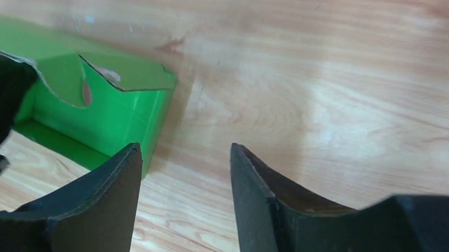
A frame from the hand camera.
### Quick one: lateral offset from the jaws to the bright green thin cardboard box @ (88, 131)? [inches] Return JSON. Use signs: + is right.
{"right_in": -3}

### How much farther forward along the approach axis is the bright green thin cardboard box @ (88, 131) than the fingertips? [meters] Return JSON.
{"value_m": 0.06}

